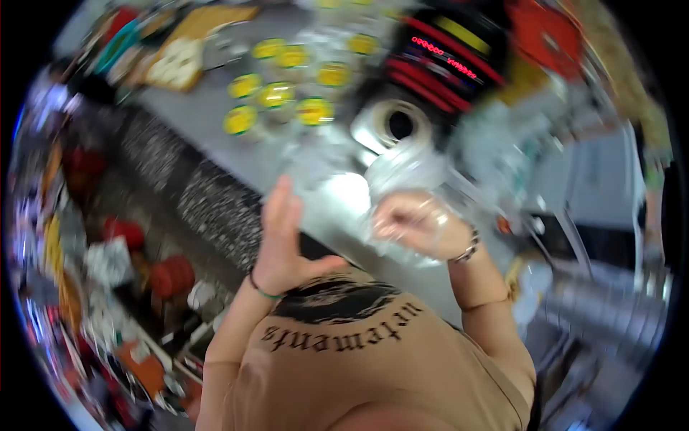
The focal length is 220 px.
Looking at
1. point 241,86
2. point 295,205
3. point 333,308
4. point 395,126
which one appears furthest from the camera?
point 395,126

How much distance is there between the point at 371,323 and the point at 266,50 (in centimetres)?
64.0

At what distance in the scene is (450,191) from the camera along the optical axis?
62.4 cm

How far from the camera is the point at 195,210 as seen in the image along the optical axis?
137.4cm

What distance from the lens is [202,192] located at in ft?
4.450

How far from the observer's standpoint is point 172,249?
129.7 centimetres

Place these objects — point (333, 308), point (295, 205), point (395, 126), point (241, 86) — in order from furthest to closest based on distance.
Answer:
point (395, 126)
point (241, 86)
point (333, 308)
point (295, 205)

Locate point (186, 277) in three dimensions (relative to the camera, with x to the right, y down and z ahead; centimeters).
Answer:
(-114.1, 42.3, 125.9)

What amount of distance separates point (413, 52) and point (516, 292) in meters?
0.891

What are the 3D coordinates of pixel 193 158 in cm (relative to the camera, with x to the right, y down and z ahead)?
(-115.1, -46.2, 135.3)

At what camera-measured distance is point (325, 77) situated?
0.467 metres

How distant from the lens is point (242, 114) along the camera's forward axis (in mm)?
479

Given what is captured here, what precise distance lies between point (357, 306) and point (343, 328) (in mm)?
40

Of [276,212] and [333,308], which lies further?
[333,308]

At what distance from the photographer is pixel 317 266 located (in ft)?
0.835

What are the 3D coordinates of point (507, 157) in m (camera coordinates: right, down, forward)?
(0.460, -0.174, 0.479)

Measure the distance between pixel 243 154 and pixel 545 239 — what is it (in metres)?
1.115

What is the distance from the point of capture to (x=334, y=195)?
60.7 cm

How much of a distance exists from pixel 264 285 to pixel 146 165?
6.251ft

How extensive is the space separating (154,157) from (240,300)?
1.852m

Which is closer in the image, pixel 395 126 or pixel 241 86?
pixel 241 86

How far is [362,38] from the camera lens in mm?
442

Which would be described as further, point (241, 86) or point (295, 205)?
point (241, 86)
